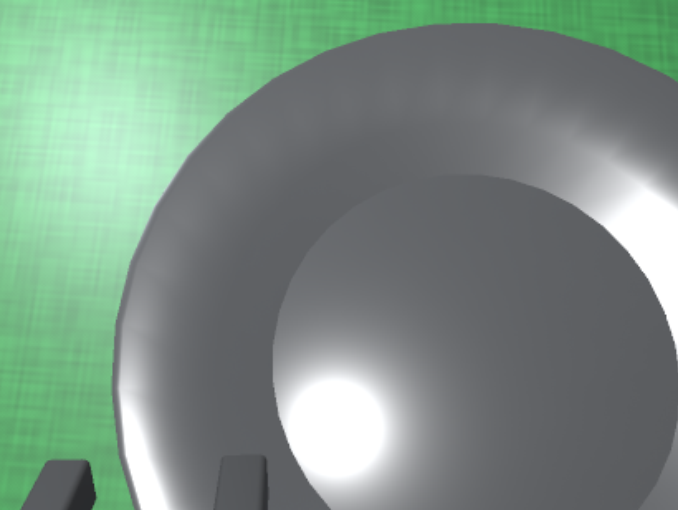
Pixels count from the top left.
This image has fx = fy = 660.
Input: Would you say point <658, 242> is behind point <144, 318>, depth-wise, from the camera's view?
Output: yes
Input: In this picture, how far from the camera is the plate at <503, 389>?
Output: 24.6 centimetres
Input: Is the gap between the camera and point <232, 245> smaller than 20 centimetres?
Output: no
Input: Tell me the distance from the viewpoint to point <414, 403>.
Output: 24.2 centimetres
Input: Find the distance between point <414, 343> and the camera.
Output: 24.9 centimetres
Input: Give me the range from the camera to point <73, 351>.
Output: 24.3 centimetres
Input: Depth to point <526, 275>, please.
Output: 25.9 centimetres
